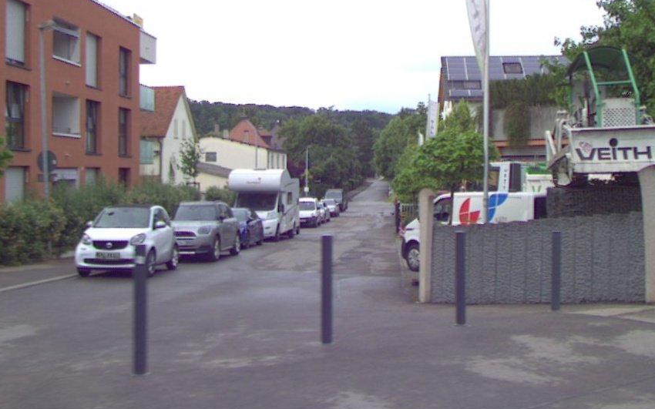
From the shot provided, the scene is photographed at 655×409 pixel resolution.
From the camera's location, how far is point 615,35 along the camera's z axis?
15.3 metres

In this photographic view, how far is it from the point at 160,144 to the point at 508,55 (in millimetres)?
34585

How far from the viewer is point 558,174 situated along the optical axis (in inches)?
538

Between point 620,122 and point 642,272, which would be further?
point 620,122

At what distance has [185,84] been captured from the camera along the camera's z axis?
178 feet

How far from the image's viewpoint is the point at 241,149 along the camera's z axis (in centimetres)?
7624

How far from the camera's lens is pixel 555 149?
41.9ft

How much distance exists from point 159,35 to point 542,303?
35.8 meters

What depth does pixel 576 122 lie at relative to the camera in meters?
12.9

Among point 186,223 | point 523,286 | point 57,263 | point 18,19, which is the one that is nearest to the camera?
point 523,286

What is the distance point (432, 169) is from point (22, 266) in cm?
966

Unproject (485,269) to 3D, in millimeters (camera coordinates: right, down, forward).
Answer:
(2342, 922, 11544)

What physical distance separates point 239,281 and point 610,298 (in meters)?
7.99

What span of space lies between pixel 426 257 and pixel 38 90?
67.6 ft

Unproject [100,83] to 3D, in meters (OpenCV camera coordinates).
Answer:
(-10.29, -5.26, 34.15)

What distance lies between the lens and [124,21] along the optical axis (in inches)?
1449

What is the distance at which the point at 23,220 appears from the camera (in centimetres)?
1773

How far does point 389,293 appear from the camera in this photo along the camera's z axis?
13901 millimetres

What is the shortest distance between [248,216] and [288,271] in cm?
985

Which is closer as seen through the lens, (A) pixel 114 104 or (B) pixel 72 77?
(B) pixel 72 77

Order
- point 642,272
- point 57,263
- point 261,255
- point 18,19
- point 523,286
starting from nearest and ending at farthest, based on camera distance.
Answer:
point 642,272, point 523,286, point 57,263, point 261,255, point 18,19

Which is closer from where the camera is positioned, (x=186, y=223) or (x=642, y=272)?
(x=642, y=272)

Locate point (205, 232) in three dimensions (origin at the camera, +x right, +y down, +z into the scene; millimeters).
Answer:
(-3283, 726, 20497)
